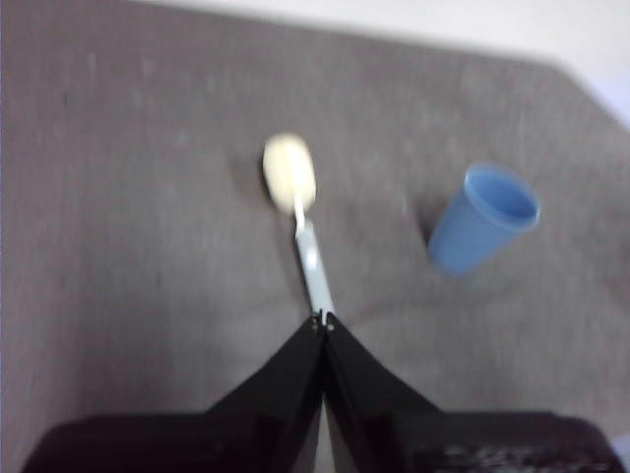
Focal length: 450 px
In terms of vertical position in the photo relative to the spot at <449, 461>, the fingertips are further up.
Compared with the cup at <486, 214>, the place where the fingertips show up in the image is lower.
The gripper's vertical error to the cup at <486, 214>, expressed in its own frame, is 6.1 centimeters down.
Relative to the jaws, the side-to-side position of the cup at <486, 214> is 16.1 centimeters to the right.
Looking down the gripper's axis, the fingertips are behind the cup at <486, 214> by 30.6 centimeters.
